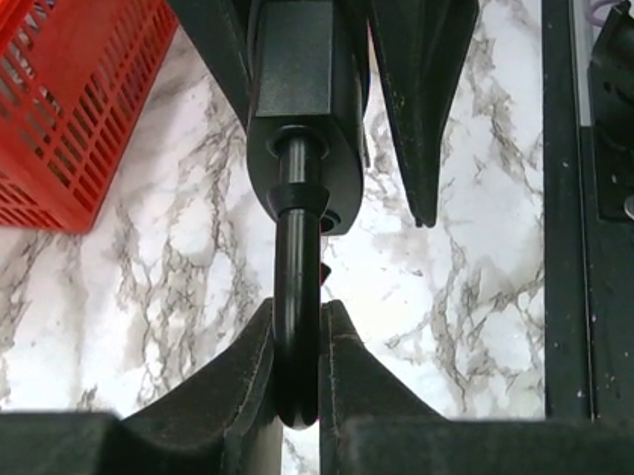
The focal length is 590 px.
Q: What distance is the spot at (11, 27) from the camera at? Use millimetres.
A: Approximately 425 mm.
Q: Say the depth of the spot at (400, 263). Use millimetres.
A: The camera is 538 mm from the spot at (400, 263).
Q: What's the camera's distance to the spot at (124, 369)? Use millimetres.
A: About 525 mm.
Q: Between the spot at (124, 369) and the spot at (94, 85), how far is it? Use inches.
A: They're about 10.7 in apart.
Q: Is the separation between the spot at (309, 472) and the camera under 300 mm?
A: No.
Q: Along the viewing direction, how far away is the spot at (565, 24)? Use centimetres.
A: It's 66.2 cm away.
